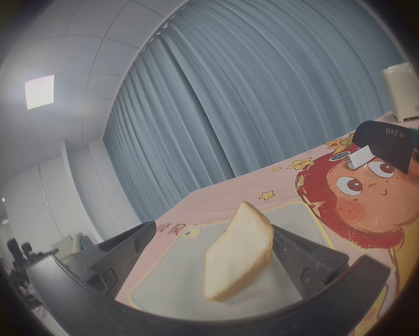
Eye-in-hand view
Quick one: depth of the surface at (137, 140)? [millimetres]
It's about 1593 mm away.
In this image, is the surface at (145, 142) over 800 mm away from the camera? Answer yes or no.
yes
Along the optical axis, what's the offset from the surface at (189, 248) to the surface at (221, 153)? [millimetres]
That's about 841 mm.
